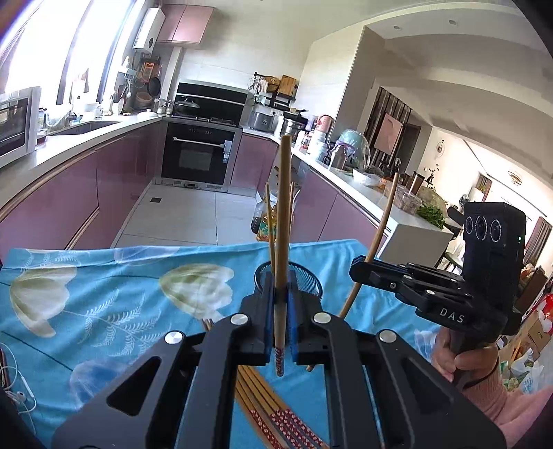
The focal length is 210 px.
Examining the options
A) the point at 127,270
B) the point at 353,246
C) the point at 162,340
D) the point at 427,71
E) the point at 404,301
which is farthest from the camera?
the point at 427,71

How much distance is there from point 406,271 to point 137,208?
80.96 inches

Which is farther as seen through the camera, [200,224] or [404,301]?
[200,224]

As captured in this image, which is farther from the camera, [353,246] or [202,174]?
[202,174]

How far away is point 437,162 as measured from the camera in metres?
3.66

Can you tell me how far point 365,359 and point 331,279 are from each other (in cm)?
39.5

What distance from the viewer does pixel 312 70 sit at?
2142mm

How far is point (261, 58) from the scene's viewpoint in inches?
85.42

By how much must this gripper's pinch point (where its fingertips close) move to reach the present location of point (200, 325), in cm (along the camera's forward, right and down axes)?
(13.5, -11.1, 11.2)

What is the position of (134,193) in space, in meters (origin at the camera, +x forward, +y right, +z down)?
(1.512, -1.238, -0.257)

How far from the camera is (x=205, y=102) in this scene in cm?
220.2

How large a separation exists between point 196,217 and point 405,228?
1707 millimetres

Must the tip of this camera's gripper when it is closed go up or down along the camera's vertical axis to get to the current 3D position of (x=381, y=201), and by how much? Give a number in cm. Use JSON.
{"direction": "up", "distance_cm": 13.8}

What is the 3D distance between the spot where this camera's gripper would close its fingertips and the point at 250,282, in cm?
26.1

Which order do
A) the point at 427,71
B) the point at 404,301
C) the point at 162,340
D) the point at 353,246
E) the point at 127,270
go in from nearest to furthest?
the point at 162,340
the point at 404,301
the point at 127,270
the point at 353,246
the point at 427,71

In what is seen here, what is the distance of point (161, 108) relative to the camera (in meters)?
1.97

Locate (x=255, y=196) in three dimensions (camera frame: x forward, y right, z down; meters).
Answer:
(2.607, -0.282, -0.326)

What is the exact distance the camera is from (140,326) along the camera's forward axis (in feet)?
0.72

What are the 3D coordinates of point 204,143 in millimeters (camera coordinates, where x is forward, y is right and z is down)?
(2101, -804, -869)

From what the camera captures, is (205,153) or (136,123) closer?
(136,123)

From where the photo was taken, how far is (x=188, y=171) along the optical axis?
223.7 centimetres

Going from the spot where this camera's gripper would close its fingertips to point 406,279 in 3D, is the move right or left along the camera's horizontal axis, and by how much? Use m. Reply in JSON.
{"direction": "right", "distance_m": 0.102}

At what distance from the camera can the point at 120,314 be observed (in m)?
0.22

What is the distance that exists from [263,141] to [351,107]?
1.05 metres

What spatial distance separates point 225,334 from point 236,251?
1.197ft

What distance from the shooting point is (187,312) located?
275 mm

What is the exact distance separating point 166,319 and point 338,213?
0.97 metres
